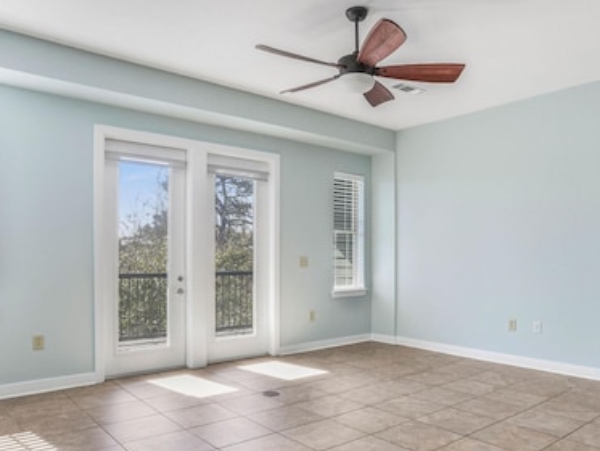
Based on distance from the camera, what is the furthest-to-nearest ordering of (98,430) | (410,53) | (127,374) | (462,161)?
(462,161)
(127,374)
(410,53)
(98,430)

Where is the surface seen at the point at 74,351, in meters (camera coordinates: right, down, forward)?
(-2.05, 1.16, 4.60)

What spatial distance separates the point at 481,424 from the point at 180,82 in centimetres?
393

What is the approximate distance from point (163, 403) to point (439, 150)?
4267 mm

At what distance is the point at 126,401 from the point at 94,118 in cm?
258

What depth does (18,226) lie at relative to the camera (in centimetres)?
435

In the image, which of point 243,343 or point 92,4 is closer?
point 92,4

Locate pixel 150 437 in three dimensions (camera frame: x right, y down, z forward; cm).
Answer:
(-99, 141, 328)

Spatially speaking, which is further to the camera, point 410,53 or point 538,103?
point 538,103

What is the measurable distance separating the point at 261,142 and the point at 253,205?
74cm

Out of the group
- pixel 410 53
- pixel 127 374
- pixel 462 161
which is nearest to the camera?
pixel 410 53

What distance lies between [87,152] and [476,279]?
428cm

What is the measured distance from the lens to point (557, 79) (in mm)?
4743

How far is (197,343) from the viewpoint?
5.31 metres

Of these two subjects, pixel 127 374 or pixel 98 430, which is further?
pixel 127 374

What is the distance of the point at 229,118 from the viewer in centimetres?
526

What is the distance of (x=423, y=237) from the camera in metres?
6.27

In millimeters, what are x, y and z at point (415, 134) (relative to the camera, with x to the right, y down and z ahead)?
(1503, -1158, 6471)

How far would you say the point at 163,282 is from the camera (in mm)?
5248

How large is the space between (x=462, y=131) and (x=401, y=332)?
8.76 feet

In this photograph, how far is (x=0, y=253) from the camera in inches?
168

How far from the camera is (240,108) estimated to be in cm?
526

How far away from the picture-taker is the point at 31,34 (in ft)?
13.3
